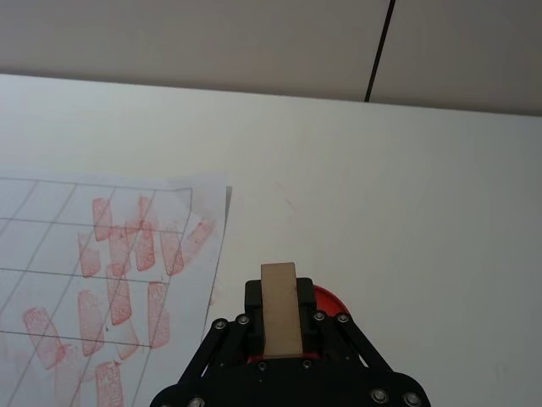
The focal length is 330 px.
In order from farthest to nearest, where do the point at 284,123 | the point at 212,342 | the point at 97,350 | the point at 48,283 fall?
the point at 284,123
the point at 48,283
the point at 97,350
the point at 212,342

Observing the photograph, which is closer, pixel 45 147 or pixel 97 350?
pixel 97 350

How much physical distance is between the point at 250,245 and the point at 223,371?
0.130 m

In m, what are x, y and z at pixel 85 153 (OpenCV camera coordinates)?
(-0.157, -0.043, 0.282)

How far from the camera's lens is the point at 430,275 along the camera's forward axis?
22.5 centimetres

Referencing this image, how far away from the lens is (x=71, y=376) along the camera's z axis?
190 mm

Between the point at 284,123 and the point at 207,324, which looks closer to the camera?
the point at 207,324

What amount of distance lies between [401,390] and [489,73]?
0.300 meters

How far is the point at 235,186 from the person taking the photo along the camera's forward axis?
0.871 ft

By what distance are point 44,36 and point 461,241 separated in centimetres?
41.7

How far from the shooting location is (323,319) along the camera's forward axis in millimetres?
150

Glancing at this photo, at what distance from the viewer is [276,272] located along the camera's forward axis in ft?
0.551

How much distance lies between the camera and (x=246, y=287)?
0.550 feet

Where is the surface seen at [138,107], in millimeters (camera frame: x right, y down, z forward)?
(-126, -92, 316)

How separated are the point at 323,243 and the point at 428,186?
0.102m

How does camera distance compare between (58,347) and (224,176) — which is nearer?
(58,347)

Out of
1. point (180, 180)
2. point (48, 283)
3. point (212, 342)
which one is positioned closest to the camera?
point (212, 342)

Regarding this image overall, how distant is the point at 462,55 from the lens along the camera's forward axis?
0.933 feet

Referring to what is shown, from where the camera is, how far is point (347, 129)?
11.74 inches

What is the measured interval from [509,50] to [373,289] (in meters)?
0.233

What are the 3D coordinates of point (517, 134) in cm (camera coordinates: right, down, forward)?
(21.9, -6.2, 29.4)

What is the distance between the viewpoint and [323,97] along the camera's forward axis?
1.099 ft

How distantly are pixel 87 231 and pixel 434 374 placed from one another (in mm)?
248
